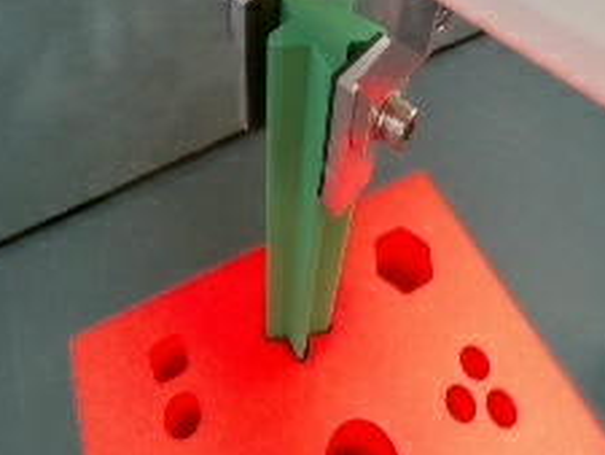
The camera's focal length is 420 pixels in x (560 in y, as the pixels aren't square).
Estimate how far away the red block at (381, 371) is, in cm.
21.7
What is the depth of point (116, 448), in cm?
20.0
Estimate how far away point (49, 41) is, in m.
0.305
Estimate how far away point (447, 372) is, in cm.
21.6
